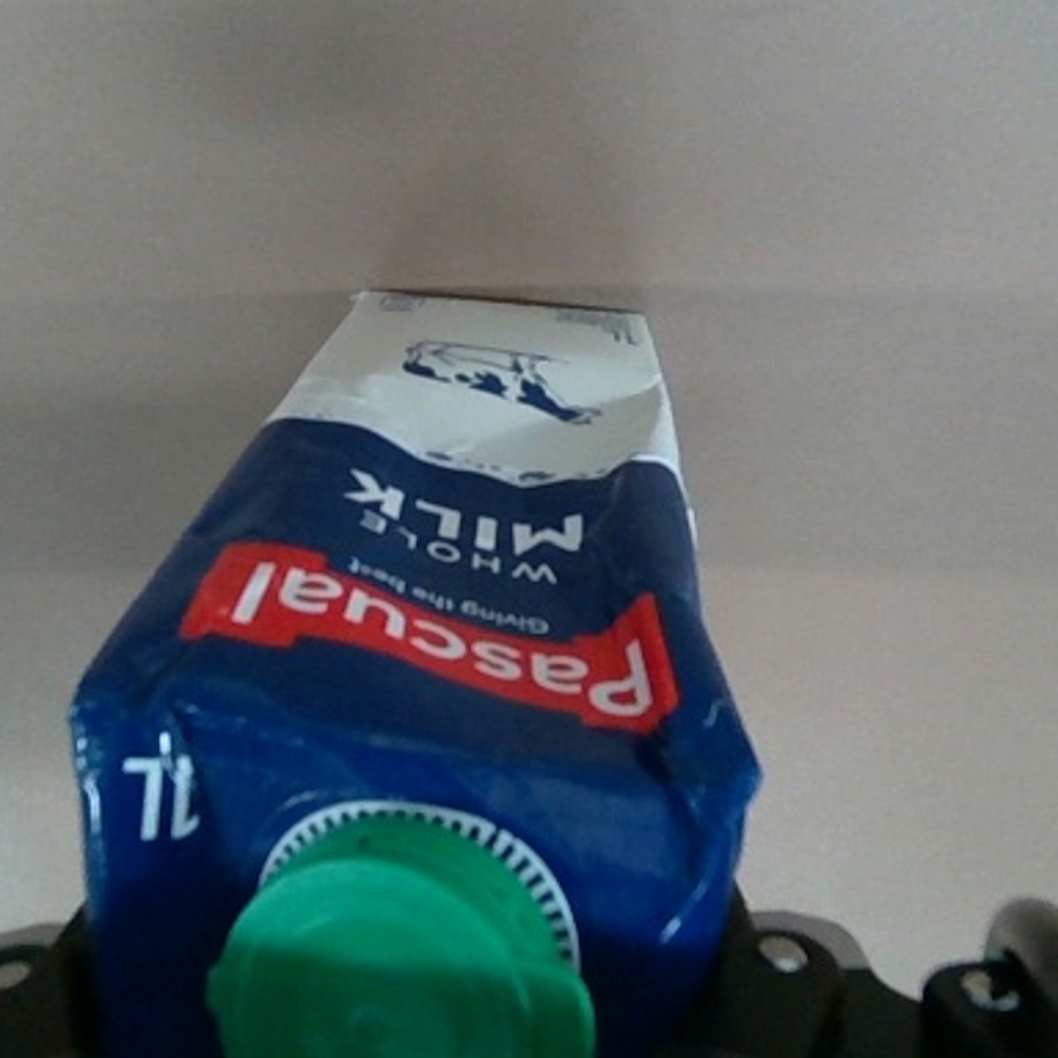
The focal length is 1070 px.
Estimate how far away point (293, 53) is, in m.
0.244
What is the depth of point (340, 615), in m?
0.134
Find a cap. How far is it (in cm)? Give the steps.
Position in the image: (403, 993)
Endpoints: (216, 962), (568, 962)
Size in the image = 568 - 216 = 352 px
Actual size: about 3.5 cm
Depth = focal length * actual size / size in the image = 1070 * 3.5 / 352 = 10.6 cm
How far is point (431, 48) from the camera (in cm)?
24.1
